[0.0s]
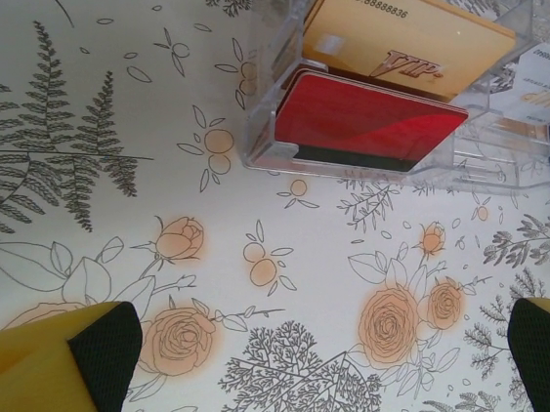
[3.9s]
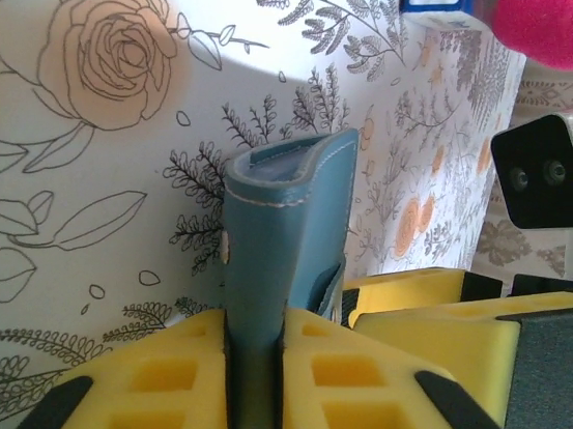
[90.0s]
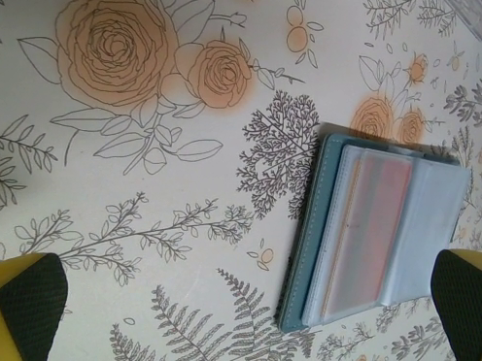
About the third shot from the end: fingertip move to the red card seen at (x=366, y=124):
right by 19 mm; up by 22 mm; forward by 85 mm
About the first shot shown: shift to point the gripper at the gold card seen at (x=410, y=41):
right by 34 mm; up by 56 mm
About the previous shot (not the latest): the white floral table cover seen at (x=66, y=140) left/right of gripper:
left
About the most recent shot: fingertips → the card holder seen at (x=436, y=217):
204 mm
